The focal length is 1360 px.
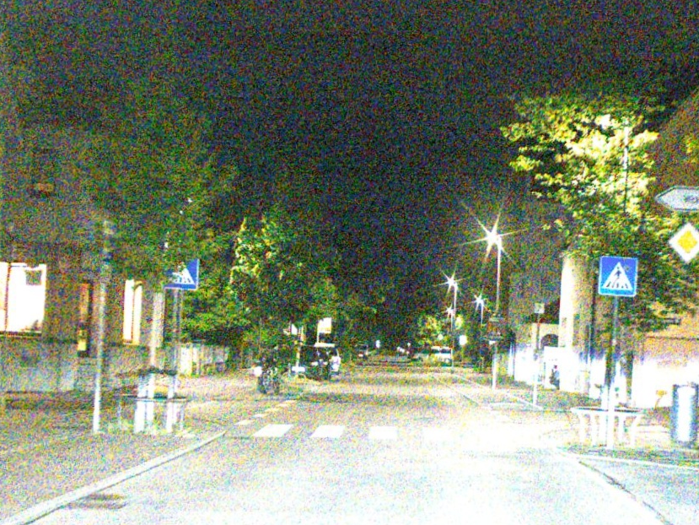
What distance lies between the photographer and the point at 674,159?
3858 cm

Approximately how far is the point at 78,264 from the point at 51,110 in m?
4.12

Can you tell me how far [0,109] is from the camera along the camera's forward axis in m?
27.6

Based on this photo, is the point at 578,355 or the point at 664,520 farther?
the point at 578,355

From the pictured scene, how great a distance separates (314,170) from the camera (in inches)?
1854

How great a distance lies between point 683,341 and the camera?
38.2m

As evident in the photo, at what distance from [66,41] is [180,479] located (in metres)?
27.4

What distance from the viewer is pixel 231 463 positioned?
59.3 ft

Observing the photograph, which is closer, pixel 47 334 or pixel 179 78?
pixel 179 78

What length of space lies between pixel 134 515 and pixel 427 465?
21.6 feet

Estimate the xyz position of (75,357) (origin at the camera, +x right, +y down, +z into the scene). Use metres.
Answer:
(-7.52, 2.53, 38.85)

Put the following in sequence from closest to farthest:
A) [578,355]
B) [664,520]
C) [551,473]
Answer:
[664,520], [551,473], [578,355]

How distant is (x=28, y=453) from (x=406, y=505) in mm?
6280

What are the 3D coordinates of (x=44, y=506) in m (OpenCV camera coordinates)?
(-2.71, 2.08, 12.47)

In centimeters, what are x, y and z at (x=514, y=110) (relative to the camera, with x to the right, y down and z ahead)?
(287, -251, 2362)

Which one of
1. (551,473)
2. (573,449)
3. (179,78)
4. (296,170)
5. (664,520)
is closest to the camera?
(664,520)

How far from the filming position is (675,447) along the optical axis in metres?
22.1

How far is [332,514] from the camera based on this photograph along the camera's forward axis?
12731mm

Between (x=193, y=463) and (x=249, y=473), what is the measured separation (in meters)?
1.41

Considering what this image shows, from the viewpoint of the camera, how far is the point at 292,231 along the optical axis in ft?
154

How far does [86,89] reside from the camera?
132 feet

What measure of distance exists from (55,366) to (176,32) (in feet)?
57.8

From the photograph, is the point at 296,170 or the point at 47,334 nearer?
the point at 47,334
